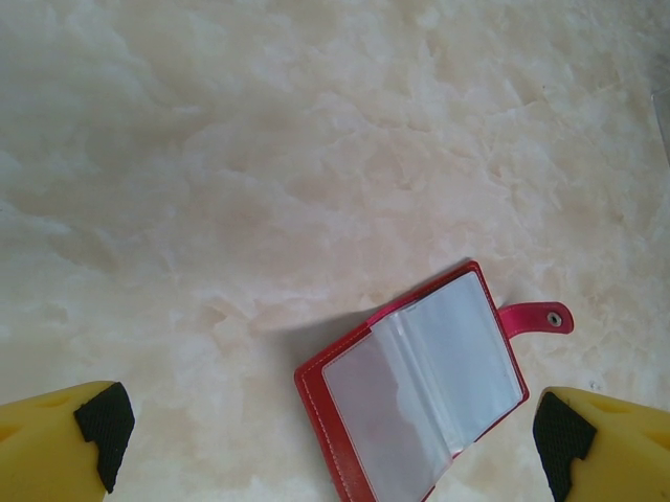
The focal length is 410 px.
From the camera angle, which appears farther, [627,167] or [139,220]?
[627,167]

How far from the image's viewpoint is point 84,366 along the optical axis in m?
0.179

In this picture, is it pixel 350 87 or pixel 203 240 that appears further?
pixel 350 87

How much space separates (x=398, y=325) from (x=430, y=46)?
8.04 inches

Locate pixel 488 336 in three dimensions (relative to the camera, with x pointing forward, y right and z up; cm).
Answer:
(26.8, 10.5, -5.3)

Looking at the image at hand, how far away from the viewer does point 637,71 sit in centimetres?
42.0

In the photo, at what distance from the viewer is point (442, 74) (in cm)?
29.9

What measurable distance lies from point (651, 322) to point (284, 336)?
34.8cm

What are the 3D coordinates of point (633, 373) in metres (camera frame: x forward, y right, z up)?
(0.344, 0.259, -0.101)

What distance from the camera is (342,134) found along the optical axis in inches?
10.01

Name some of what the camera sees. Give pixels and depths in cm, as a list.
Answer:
- card holder (419, 377): 24.2 cm

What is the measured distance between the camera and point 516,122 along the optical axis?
32.6 centimetres

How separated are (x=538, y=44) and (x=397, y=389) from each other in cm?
32.2

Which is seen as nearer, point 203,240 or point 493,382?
point 203,240

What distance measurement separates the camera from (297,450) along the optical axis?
214 millimetres

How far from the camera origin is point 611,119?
387mm

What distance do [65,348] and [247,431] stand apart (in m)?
0.092

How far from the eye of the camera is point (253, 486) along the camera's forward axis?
202mm
